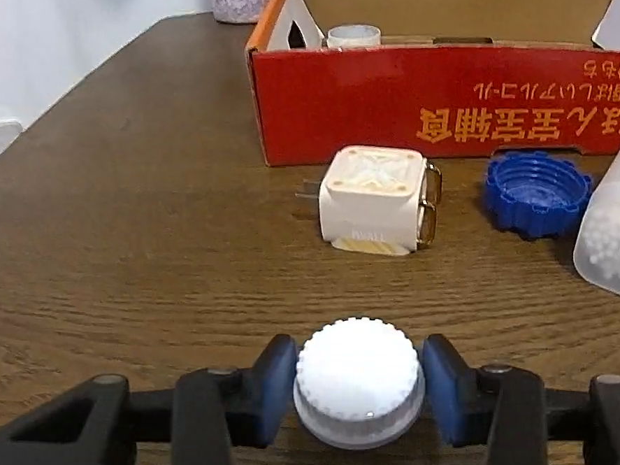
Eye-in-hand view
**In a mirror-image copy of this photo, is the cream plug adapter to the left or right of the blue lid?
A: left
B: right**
B

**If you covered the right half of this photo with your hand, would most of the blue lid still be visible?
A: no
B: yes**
A

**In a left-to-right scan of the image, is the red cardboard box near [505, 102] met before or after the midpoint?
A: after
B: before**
A

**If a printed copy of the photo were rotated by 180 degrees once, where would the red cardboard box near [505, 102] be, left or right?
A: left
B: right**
A

